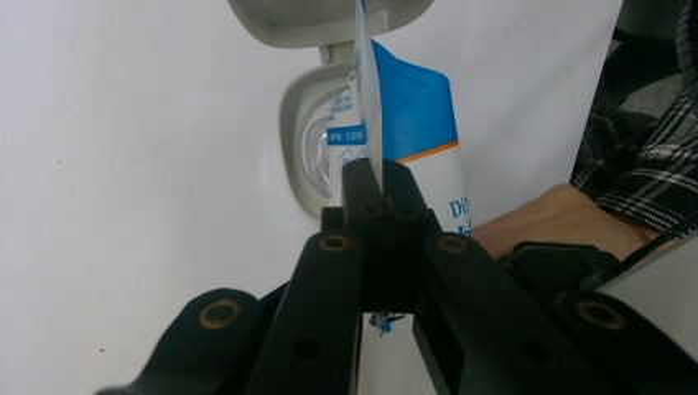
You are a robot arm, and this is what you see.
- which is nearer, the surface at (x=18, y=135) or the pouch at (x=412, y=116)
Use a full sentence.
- Of the surface at (x=18, y=135) and the pouch at (x=412, y=116), the camera is closer to the pouch at (x=412, y=116).
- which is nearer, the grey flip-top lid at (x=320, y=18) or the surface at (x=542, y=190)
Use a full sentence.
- Of the grey flip-top lid at (x=320, y=18) and the surface at (x=542, y=190), the camera is closer to the grey flip-top lid at (x=320, y=18).
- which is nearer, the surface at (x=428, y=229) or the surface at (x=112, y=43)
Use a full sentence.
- Of the surface at (x=428, y=229) and the surface at (x=112, y=43), the camera is closer to the surface at (x=428, y=229).
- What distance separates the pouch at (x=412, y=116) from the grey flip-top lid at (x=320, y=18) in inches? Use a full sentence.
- The pouch at (x=412, y=116) and the grey flip-top lid at (x=320, y=18) sit about 2.3 inches from each other.
